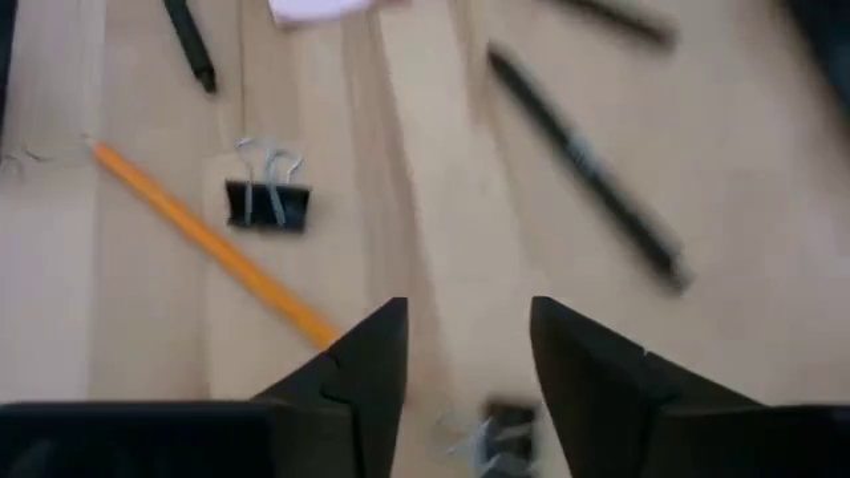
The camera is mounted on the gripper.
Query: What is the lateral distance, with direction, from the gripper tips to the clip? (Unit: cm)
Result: Right: 1.1 centimetres.
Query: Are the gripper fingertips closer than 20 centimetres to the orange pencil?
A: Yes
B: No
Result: A
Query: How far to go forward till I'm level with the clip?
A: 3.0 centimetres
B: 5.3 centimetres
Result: A
